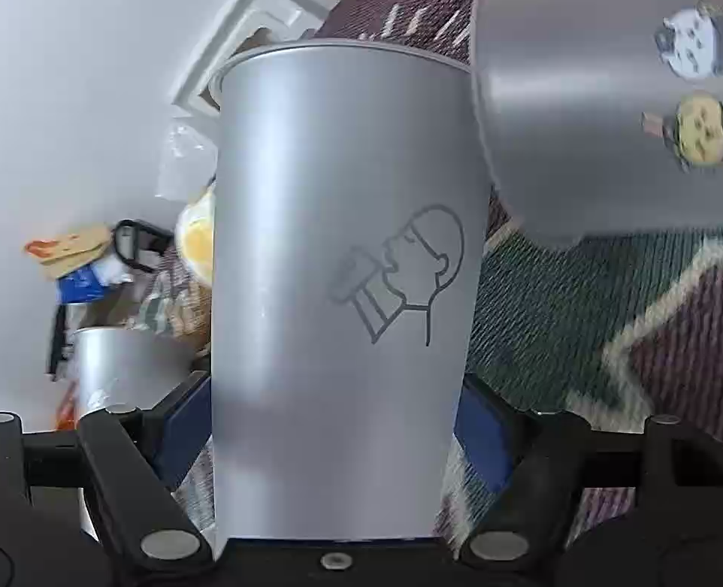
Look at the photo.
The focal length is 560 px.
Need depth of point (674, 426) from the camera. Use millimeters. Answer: Roughly 84mm from the viewpoint.
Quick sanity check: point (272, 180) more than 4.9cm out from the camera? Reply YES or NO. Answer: YES
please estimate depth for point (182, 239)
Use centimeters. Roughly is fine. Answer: It's about 28cm away.
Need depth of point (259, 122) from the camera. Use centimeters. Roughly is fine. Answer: Depth: 11cm.
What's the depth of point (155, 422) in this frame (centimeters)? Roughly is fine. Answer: About 11cm from the camera.
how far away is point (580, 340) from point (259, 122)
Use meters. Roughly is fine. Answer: 0.11m
